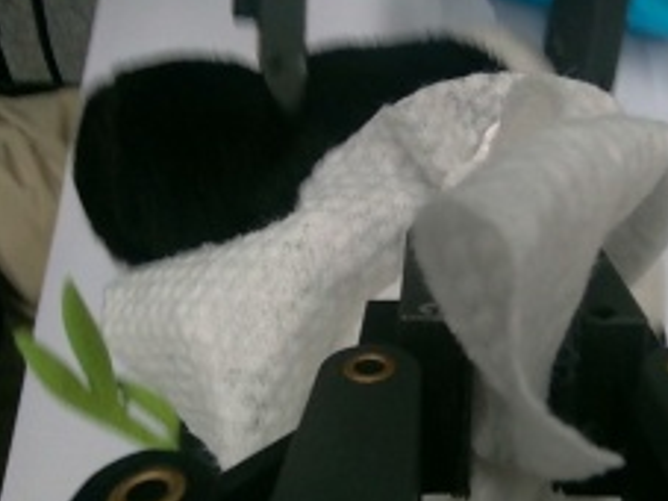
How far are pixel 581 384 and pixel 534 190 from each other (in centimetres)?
2.4

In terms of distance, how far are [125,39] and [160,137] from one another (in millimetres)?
168

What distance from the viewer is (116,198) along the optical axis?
0.520 feet

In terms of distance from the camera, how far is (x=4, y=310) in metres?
0.368

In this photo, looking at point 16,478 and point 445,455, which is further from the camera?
point 16,478

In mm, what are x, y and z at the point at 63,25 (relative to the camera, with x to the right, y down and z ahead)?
(-443, -376, 1117)

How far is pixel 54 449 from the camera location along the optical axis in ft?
0.771

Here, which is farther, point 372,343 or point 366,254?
point 366,254

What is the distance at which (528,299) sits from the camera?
7.2 cm

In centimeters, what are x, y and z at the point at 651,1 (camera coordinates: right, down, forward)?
(14.4, -11.3, 26.7)

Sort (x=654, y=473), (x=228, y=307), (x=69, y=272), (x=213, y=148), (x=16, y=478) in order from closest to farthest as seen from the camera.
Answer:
(x=654, y=473) → (x=228, y=307) → (x=213, y=148) → (x=16, y=478) → (x=69, y=272)

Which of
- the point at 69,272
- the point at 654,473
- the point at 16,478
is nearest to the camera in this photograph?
the point at 654,473

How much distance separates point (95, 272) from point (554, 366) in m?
0.216

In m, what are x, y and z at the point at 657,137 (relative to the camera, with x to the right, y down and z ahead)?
(0.048, -0.017, 0.088)

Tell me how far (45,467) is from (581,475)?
209 millimetres

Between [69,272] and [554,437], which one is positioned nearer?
[554,437]

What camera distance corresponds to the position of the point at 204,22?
304 millimetres

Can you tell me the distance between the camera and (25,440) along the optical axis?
0.775 feet

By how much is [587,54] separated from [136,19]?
0.229 m

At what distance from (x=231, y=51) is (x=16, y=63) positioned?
0.946m

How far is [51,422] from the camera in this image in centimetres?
23.8

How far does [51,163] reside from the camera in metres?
0.368

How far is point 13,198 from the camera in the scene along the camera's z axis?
362 mm
